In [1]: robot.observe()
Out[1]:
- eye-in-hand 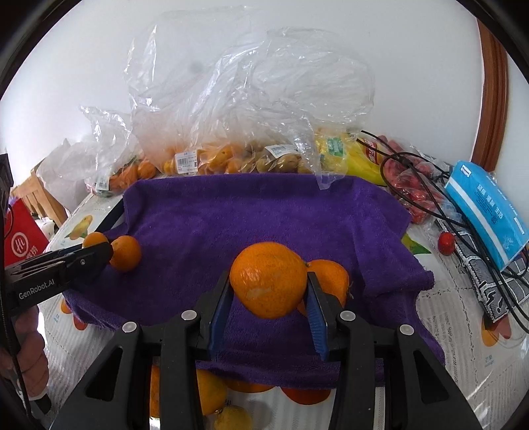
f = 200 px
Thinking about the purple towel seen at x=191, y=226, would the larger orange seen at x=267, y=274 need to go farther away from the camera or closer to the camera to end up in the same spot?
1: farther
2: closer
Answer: 1
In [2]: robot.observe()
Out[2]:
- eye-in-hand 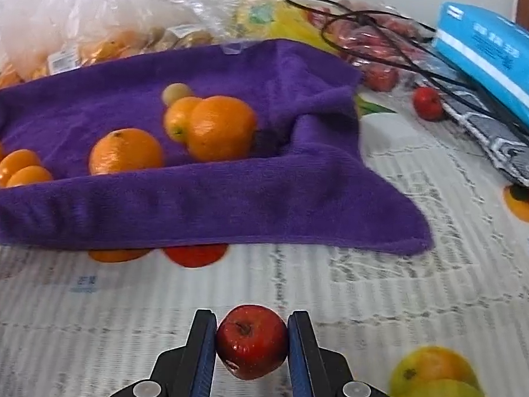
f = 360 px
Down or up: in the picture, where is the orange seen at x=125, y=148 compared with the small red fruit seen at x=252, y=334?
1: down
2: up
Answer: 2
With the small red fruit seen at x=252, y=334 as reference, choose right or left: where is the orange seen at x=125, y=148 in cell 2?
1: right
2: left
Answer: 2
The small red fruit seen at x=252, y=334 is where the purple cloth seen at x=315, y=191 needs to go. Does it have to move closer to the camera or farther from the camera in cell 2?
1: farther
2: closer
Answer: 2
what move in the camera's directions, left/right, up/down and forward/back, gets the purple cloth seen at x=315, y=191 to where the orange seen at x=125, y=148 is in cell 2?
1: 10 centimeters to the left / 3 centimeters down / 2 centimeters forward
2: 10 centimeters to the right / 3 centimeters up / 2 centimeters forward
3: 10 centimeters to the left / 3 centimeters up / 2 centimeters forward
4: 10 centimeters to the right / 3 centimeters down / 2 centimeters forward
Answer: 3
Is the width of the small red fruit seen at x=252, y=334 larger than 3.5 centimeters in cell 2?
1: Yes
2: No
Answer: 2
